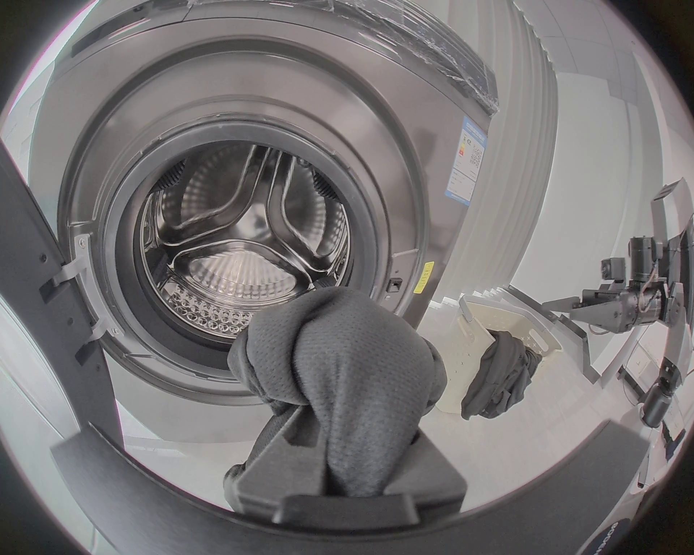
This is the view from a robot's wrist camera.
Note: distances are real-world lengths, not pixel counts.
the spot at pixel (x=198, y=144) distance from the spot at pixel (x=179, y=209) - 35.2 centimetres
the spot at pixel (x=285, y=228) camera range - 43.6 centimetres
the spot at pixel (x=502, y=252) vs the spot at pixel (x=184, y=268) nearer - the spot at pixel (x=184, y=268)
camera depth of the spot at pixel (x=241, y=137) - 11.4 centimetres
proximity winner the spot at pixel (x=406, y=130) vs the spot at pixel (x=198, y=144) - the spot at pixel (x=198, y=144)
distance from camera to the spot at pixel (x=179, y=209) - 32.6 centimetres
direct distance the spot at pixel (x=184, y=268)–the spot at pixel (x=502, y=252) - 196.9 centimetres
